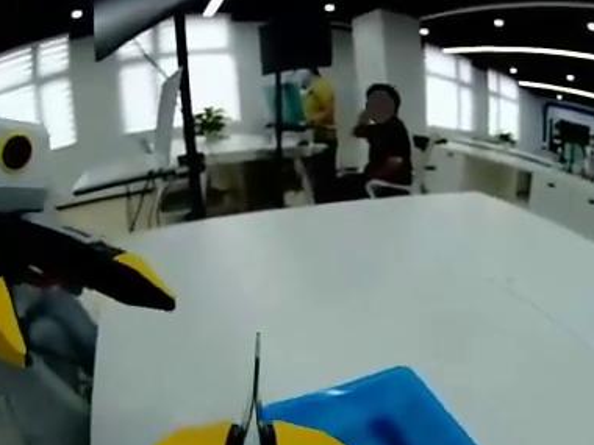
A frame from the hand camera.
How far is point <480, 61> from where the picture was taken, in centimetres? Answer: Somewhere near 503.2 centimetres.
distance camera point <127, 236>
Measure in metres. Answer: 0.623 metres.
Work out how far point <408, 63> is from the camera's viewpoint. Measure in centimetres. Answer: Roughly 376.3 centimetres from the viewpoint.
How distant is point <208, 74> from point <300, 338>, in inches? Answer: Around 167.4 inches.
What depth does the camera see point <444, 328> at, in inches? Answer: 13.9 inches.
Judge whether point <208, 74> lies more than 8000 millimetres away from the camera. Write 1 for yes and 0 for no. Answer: 0
